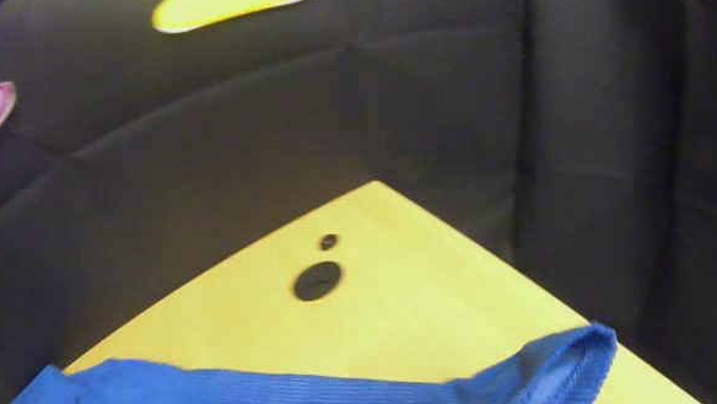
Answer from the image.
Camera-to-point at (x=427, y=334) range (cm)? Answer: 27.9 cm
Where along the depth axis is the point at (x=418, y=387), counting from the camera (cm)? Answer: 23.4 cm
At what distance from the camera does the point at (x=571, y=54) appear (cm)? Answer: 48.7 cm
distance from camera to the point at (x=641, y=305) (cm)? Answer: 54.7 cm
